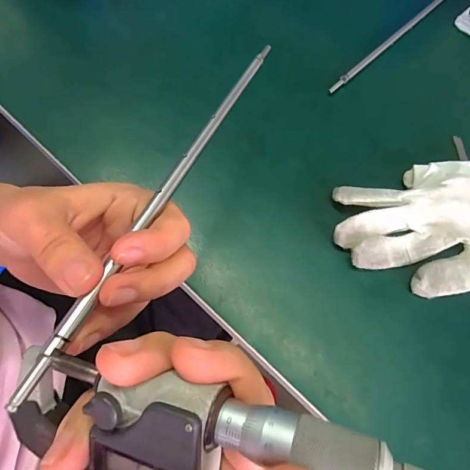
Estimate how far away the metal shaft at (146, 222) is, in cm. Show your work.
Edges: (270, 46), (7, 411)
True size ≈ 25.5 cm
Size in pixels = √((270 - 7)² + (411 - 46)²) = 450 px
Focal length ≈ 360 px
Depth = focal length · true size / size in pixels = 360 · 25.5 / 450 = 20.4 cm
